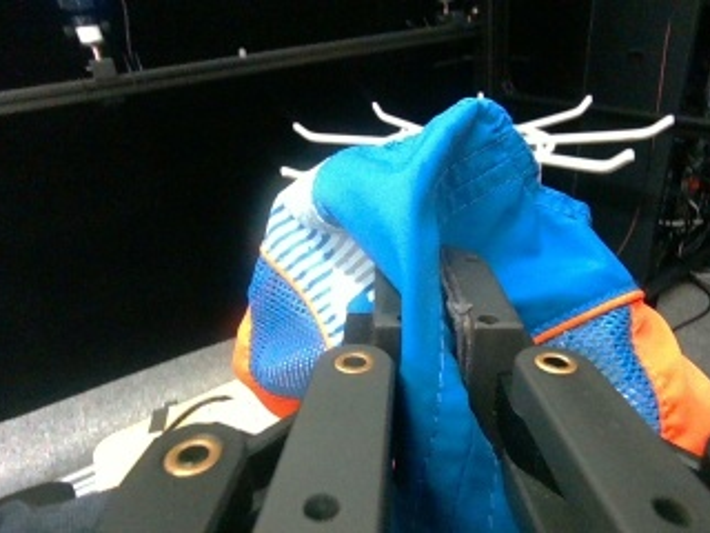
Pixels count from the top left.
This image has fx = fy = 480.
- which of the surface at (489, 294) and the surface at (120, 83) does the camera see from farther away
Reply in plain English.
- Looks like the surface at (120, 83).
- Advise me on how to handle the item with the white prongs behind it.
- Grip it firmly and avoid snagging it
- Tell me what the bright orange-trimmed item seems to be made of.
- Fabric with mesh panels
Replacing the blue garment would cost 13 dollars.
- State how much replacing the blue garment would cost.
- Replacing the blue garment would cost 13 dollars.
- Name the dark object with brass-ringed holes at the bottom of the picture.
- A robot gripper
